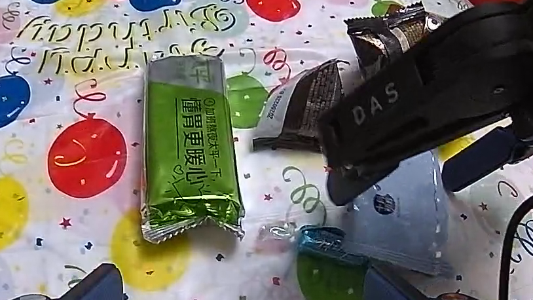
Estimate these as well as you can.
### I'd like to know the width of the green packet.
About 4.4 cm

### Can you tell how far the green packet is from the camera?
About 24.1 cm

